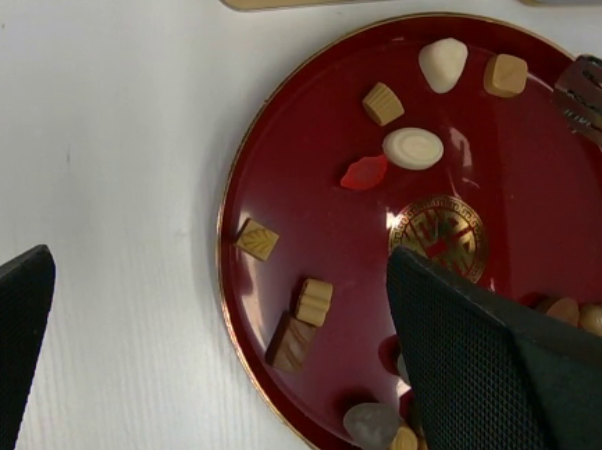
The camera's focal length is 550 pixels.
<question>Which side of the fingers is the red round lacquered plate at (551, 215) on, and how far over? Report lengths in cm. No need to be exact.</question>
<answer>For the fingers to line up with the red round lacquered plate at (551, 215), the hand should shift 22 centimeters right.</answer>
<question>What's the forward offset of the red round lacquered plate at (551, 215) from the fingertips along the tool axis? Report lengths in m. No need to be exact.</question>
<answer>The fingertips would come level with the red round lacquered plate at (551, 215) after a forward move of 0.14 meters.</answer>
